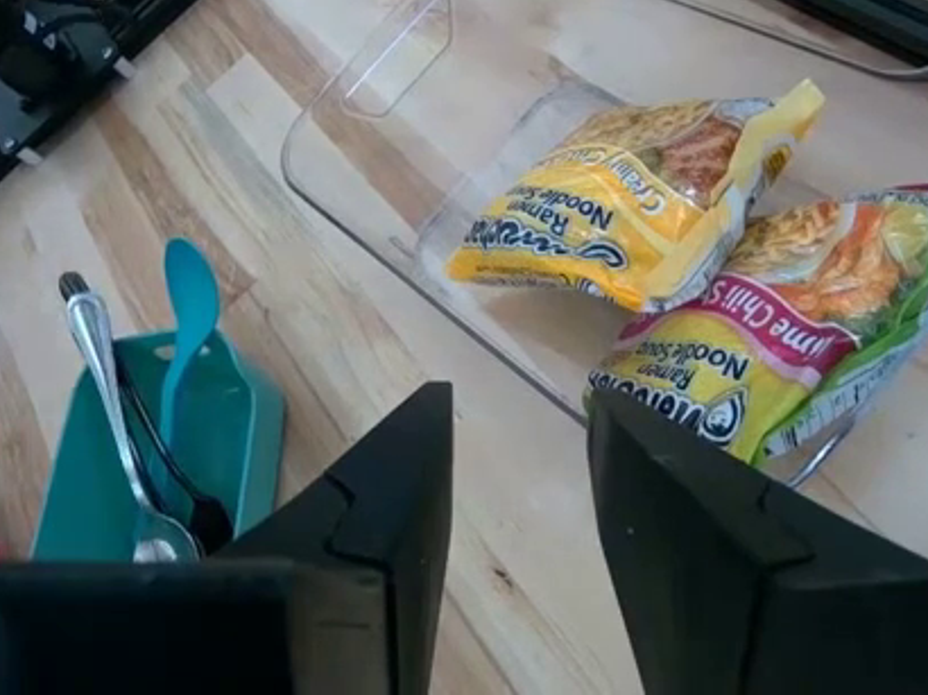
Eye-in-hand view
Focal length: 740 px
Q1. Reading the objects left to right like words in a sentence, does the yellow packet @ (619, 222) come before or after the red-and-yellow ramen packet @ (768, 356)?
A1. Before

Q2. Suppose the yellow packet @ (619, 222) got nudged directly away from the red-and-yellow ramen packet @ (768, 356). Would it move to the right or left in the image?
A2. Left

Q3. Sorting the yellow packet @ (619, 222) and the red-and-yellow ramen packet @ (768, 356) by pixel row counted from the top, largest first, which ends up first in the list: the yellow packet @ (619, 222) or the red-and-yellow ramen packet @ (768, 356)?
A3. The red-and-yellow ramen packet

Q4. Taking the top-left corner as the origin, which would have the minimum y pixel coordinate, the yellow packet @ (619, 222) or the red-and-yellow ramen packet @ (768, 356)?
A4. The yellow packet

